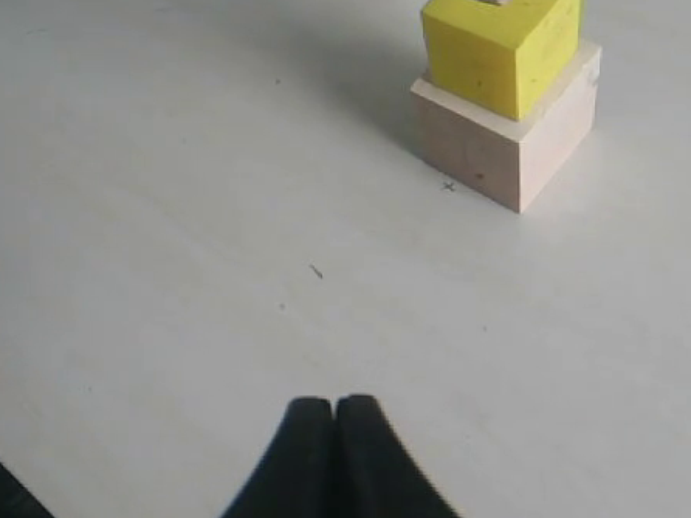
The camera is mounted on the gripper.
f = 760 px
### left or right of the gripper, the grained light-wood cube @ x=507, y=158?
right

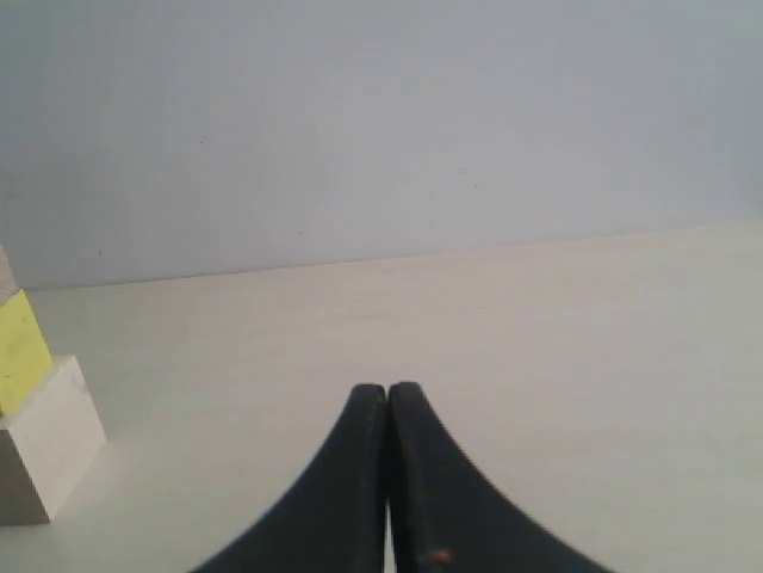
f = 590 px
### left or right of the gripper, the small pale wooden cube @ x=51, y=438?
left

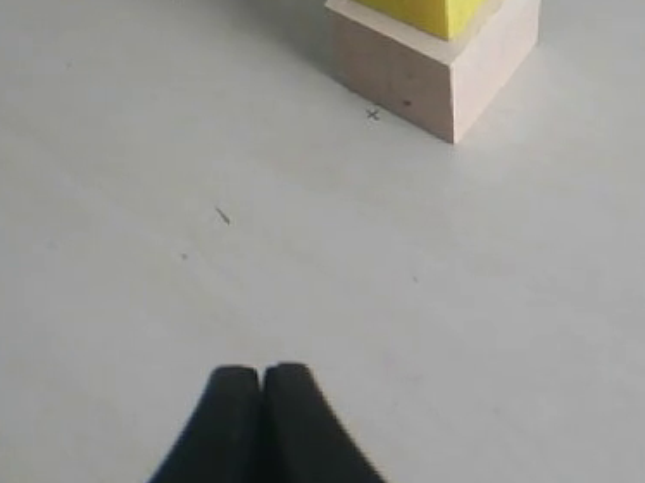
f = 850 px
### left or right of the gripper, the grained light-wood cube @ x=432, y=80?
right

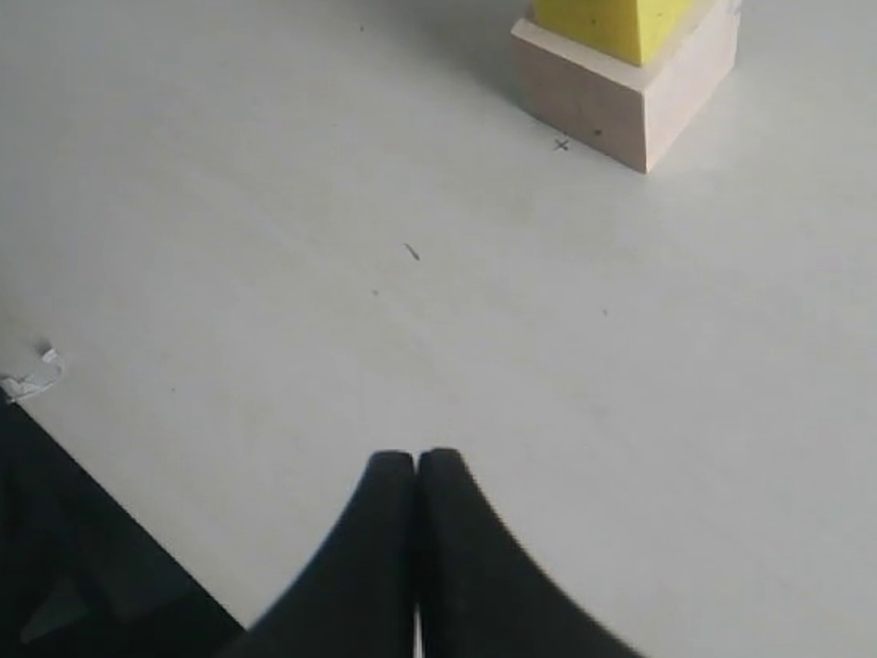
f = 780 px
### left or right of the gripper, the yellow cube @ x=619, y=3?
right

